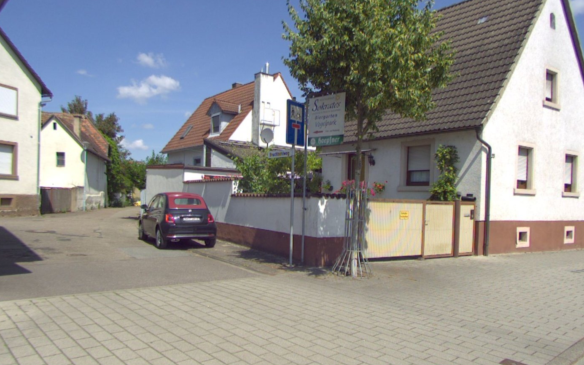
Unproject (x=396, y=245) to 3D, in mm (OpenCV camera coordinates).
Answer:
(2556, 1502, 10418)

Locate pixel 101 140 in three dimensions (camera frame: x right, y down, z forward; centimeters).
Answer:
(-1785, -378, 3851)

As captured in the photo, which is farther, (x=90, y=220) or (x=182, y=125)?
(x=182, y=125)

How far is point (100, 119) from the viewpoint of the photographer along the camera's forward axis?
44.9 meters

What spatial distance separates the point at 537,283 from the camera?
8032 millimetres

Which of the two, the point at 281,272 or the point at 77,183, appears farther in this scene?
the point at 77,183

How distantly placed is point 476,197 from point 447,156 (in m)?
1.39

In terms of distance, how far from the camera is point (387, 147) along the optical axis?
1449cm

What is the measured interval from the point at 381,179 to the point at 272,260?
643 centimetres

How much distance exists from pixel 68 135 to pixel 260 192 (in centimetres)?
2358

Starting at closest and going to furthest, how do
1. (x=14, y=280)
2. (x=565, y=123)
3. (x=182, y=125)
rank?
(x=14, y=280) → (x=565, y=123) → (x=182, y=125)

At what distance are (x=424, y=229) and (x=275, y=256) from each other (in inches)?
156

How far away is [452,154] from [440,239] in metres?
2.75

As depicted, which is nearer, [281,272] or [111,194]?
[281,272]

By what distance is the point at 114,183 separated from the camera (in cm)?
4352

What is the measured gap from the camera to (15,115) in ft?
65.8

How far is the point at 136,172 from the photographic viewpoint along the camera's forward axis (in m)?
21.7

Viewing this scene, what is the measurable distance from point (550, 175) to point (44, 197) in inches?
1022

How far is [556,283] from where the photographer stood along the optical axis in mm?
8210

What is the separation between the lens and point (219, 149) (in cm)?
2204

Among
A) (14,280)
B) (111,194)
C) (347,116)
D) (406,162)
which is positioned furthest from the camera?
(111,194)

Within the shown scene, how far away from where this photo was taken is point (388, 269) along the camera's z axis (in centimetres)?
890

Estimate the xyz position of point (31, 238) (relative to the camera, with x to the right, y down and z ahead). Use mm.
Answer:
(-7412, 1527, 11436)
